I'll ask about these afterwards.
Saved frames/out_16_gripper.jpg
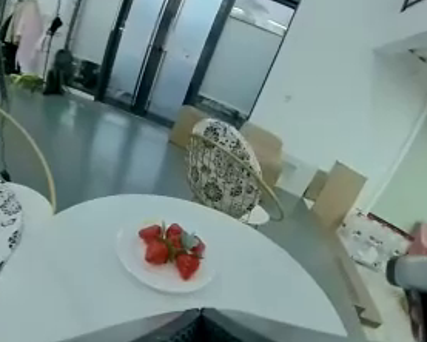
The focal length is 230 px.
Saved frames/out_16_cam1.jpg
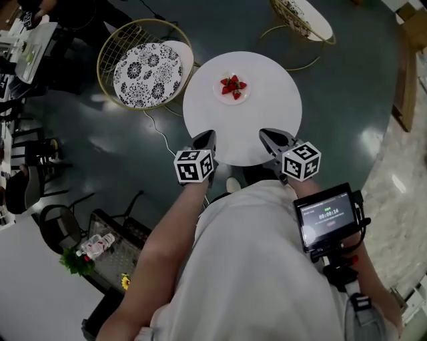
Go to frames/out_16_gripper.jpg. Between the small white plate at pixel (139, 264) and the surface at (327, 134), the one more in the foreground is the small white plate at pixel (139, 264).
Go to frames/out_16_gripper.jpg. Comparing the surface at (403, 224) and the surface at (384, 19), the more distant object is the surface at (403, 224).
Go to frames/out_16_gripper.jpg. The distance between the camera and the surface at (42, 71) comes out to 3.14 m.
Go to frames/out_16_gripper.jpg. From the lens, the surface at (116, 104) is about 3.84 m away.
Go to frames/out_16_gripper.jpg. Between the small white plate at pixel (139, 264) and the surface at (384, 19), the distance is 4.16 m.
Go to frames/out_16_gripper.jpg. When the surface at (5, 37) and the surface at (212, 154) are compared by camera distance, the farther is the surface at (5, 37).
